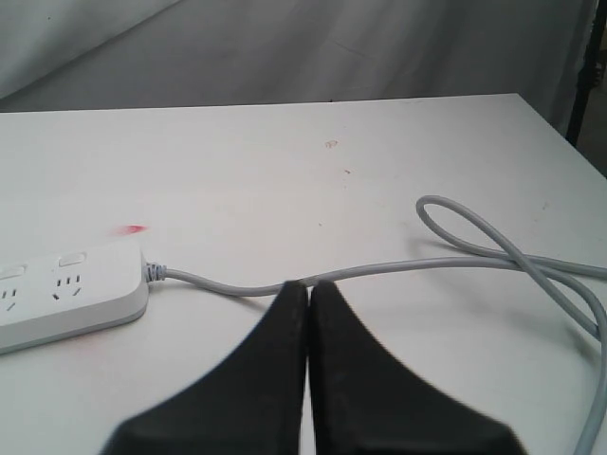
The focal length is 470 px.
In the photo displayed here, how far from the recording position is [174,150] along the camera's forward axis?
568 mm

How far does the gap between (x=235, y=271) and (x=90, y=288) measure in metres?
0.110

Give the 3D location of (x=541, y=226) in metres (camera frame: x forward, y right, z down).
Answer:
(0.429, 0.218, 0.018)

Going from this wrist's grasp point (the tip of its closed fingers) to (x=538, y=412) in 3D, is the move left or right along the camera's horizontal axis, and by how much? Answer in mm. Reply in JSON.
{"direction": "right", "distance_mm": 141}

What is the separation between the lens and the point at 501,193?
0.473 m

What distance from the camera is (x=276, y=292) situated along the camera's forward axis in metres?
0.364

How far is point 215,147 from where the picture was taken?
0.570 m

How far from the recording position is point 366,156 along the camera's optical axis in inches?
21.36

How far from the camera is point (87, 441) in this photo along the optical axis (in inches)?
10.94

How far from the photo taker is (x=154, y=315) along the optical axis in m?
0.355

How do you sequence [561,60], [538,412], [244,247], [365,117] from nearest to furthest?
1. [538,412]
2. [244,247]
3. [365,117]
4. [561,60]

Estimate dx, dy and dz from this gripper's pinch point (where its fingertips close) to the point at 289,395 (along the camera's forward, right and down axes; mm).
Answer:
(-55, -3, -7)

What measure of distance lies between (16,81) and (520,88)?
1028 mm

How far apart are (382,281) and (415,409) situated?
0.322m

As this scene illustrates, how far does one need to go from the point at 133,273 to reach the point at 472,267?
269 mm

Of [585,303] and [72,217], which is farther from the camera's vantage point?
[72,217]

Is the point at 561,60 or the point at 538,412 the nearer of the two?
the point at 538,412

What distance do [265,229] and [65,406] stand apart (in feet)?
0.683

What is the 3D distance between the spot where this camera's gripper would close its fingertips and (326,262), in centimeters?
27.9

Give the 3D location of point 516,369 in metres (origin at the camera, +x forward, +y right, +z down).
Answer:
(0.309, 0.140, 0.107)

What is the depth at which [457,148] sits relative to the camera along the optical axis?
0.550 m

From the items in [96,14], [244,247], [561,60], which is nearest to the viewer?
[244,247]

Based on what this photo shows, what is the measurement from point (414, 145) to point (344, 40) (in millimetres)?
448

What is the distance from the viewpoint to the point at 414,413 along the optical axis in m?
0.060

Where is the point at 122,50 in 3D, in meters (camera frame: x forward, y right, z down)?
(0.895, -0.340, -0.296)

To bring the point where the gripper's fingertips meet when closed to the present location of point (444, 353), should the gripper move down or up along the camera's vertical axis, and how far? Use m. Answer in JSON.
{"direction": "down", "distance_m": 0.067}

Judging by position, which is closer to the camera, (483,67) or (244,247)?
(244,247)
